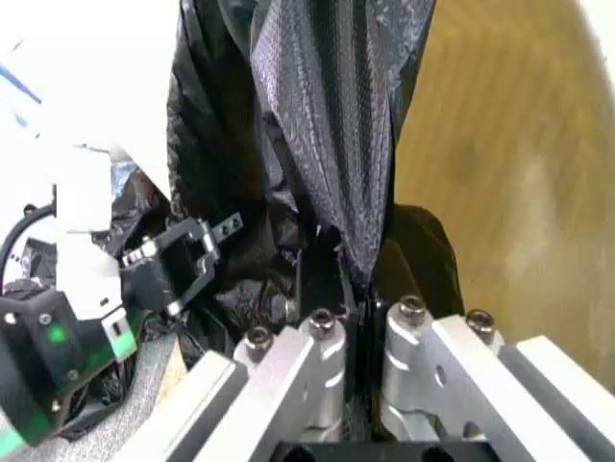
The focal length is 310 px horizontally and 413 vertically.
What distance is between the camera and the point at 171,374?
756 mm

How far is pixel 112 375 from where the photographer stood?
0.79 meters

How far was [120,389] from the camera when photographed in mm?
780

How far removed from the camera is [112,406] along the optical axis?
2.546 feet

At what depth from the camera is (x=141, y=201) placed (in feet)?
2.80
